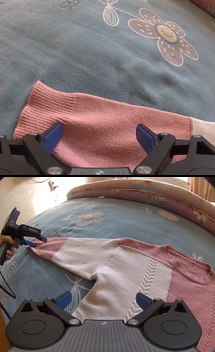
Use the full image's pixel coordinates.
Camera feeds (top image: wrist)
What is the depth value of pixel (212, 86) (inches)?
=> Its depth is about 10.5 in.
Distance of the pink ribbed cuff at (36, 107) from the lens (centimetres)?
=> Close to 15.6 cm.
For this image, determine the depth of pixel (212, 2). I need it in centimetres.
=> I'd estimate 50.5 cm.
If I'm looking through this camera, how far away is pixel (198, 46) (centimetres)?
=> 32.8 cm or so.
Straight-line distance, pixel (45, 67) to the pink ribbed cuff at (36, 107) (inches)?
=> That's roughly 2.3 in.
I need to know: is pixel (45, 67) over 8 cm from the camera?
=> Yes
